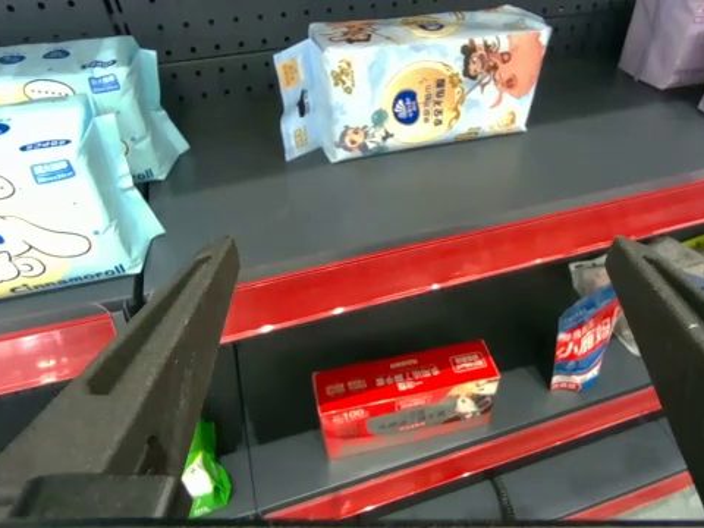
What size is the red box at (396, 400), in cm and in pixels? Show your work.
Actual span ≈ 23.4 cm
Edges: (320, 416), (497, 380)
Apparent span = √((497 − 320)² + (416 − 380)²) = 181 px
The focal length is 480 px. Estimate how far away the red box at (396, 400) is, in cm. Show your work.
Distance from the camera = focal length × actual span / apparent span = 480 × 23.4 / 181 = 62.1 cm
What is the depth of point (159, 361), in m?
0.086
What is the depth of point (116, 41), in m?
0.416
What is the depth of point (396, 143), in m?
0.458
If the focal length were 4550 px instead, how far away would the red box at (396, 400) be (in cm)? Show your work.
Distance from the camera = focal length × actual span / apparent span = 4550 × 23.4 / 181 = 588.2 cm
